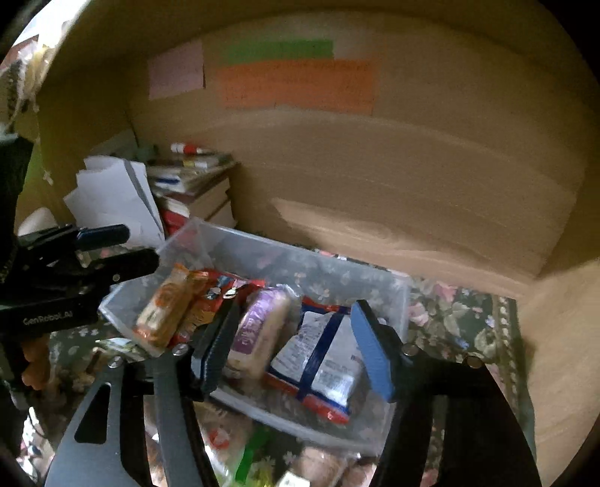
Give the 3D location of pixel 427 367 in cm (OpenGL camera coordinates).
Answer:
(4.9, -4.3, -6.6)

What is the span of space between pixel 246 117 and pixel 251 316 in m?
0.249

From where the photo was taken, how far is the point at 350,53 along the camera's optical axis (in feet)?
0.574

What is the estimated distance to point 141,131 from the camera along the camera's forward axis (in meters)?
0.353

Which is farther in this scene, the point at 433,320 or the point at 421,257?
the point at 421,257

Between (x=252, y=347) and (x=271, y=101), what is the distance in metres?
0.277

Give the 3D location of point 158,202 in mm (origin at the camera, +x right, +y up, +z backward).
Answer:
(-198, 66, -292)

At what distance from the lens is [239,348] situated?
0.621 ft

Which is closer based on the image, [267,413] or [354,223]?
[267,413]

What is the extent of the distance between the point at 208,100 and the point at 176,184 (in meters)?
0.142

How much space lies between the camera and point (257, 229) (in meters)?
0.384

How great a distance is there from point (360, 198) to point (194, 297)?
22.8 centimetres

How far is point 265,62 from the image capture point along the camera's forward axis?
0.699 feet

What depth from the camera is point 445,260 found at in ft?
0.897

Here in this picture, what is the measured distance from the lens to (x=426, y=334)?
226mm

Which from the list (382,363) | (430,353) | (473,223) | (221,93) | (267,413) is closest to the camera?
(382,363)

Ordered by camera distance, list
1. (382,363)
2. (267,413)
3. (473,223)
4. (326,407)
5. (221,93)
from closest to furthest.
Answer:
1. (382,363)
2. (267,413)
3. (326,407)
4. (473,223)
5. (221,93)

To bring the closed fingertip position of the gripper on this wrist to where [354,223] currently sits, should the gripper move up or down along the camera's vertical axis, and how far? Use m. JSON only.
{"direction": "up", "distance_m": 0.070}

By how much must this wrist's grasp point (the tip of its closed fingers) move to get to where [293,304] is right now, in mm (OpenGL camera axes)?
(-1, -22, -106)

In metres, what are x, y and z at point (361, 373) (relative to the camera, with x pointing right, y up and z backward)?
(0.055, -0.102, -0.164)

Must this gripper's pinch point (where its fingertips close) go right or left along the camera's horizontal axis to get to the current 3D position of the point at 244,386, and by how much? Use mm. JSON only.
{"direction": "left", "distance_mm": 44}

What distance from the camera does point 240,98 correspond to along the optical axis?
0.842 feet

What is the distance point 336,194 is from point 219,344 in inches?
9.76

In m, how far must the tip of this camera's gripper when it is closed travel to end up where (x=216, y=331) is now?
0.052

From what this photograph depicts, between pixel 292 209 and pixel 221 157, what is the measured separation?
0.131 metres

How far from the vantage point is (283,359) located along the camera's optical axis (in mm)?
185

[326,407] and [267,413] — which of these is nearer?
[267,413]
